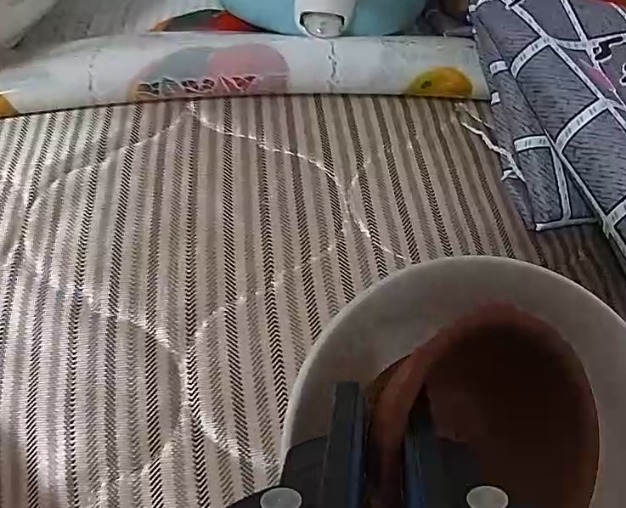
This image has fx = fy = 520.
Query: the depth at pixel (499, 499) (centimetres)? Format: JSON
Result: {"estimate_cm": 7.3}
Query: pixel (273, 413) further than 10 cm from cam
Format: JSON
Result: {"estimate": true}
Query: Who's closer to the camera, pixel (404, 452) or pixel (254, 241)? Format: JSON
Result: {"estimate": "pixel (404, 452)"}
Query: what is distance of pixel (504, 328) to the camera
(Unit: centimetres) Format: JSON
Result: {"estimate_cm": 12.1}
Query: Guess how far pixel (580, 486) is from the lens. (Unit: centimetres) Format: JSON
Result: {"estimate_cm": 10.8}
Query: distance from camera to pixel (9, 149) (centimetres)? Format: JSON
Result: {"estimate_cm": 23.3}
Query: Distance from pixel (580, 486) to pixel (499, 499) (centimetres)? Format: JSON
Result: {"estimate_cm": 5.4}
